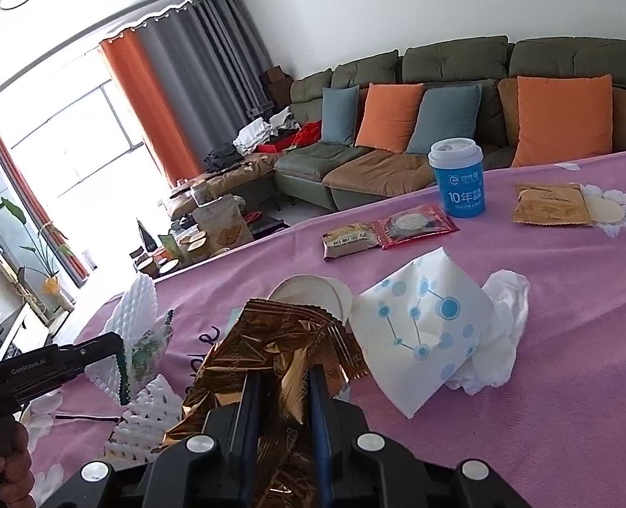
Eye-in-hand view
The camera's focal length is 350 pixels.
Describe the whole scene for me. A gripper is working over a table covered with a pinkish-purple cloth, where wrappers, crumpled tissue, white foam netting and a blue cup with a white lid are scattered. Behind the table is a long sofa with orange and blue-grey cushions. To the left, a bright window has grey and orange curtains, with a cluttered area of jars and packages below it.
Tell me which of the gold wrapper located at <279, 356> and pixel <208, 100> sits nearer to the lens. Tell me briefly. The gold wrapper located at <279, 356> is closest.
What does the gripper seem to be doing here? It seems to be picking up a shiny brown wrapper, perhaps to tidy the table.
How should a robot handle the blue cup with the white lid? Grip it gently around the sides and keep it upright, since it may have liquid inside.
